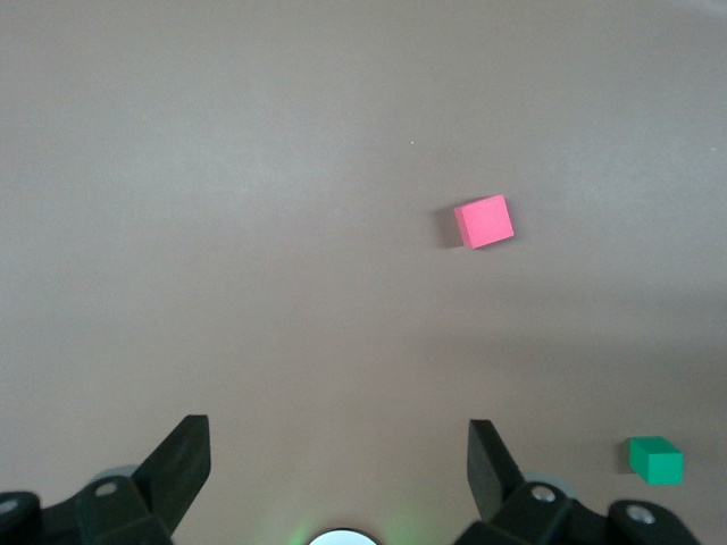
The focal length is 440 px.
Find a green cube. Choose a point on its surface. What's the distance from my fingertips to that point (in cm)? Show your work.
Where the fingertips would meet: pixel (339, 443), depth ≈ 16.4 cm
Green cube: pixel (654, 459), depth ≈ 64.5 cm
Ahead = object depth - fingertip depth = 64.5 - 16.4 = 48.1 cm
Right of the fingertips ≈ 43.6 cm
Down from the fingertips ≈ 20.7 cm
Total distance = sqrt(ahead^2 + right^2 + down^2) = sqrt(48.1^2 + 43.6^2 + 20.7^2) = 68.1 cm
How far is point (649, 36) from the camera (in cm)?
61.3
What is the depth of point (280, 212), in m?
0.67
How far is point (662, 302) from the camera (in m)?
0.66
